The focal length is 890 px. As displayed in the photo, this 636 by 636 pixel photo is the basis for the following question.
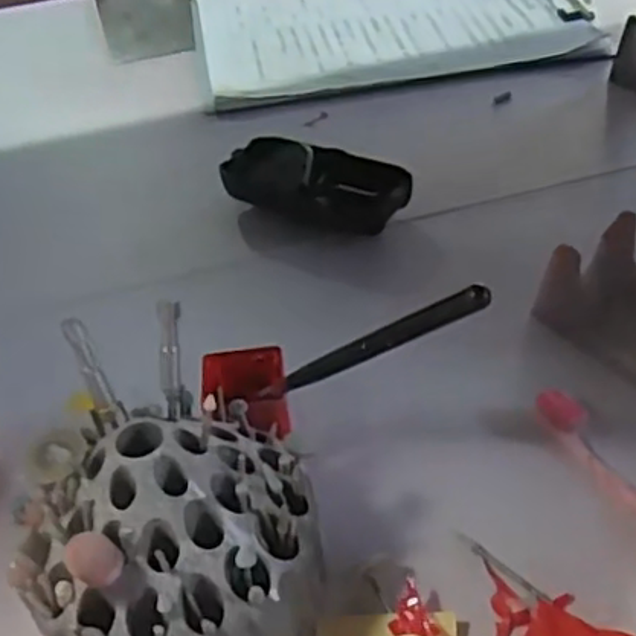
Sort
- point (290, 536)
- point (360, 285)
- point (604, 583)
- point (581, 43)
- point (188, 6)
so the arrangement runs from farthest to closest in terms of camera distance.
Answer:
point (188, 6)
point (581, 43)
point (360, 285)
point (604, 583)
point (290, 536)

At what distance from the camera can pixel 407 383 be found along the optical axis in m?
0.421

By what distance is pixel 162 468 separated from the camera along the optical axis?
279 mm

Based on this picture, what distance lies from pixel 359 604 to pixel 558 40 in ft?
1.639

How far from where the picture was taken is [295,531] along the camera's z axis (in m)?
0.299

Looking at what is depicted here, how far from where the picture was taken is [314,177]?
516mm

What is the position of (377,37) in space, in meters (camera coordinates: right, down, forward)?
(0.047, -0.220, 0.708)

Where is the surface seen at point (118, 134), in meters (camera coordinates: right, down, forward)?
(-0.139, -0.127, 0.634)

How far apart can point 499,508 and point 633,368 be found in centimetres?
10.0

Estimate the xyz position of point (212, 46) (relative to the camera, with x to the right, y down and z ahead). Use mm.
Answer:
(-83, -214, 719)

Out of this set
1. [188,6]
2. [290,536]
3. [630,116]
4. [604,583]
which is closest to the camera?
[290,536]

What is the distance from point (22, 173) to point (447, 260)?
0.973 feet

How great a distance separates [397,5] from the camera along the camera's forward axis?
2.461 feet

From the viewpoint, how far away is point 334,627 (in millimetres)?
319

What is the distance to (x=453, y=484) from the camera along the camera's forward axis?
36.8 cm

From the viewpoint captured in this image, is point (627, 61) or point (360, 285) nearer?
point (360, 285)

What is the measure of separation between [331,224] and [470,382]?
137 mm

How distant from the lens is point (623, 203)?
52.4 cm

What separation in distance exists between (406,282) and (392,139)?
138mm

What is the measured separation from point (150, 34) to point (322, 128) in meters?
0.227

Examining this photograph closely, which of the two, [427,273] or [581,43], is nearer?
[427,273]

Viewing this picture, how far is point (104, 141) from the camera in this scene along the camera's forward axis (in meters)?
0.627
